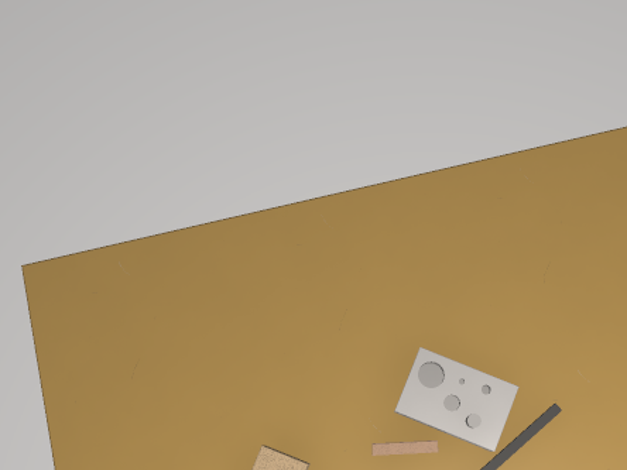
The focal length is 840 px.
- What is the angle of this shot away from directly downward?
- approximately 15 degrees
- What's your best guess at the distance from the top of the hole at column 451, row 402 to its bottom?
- approximately 0.4 in
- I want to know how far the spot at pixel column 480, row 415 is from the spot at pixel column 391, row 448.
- approximately 3.4 in
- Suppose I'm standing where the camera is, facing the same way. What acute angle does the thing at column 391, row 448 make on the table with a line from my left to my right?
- approximately 2 degrees
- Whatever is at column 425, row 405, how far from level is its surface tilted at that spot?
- approximately 0 degrees
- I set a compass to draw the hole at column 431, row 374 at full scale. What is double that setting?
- approximately 1.0 in
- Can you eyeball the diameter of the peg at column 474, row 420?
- approximately 0.5 in
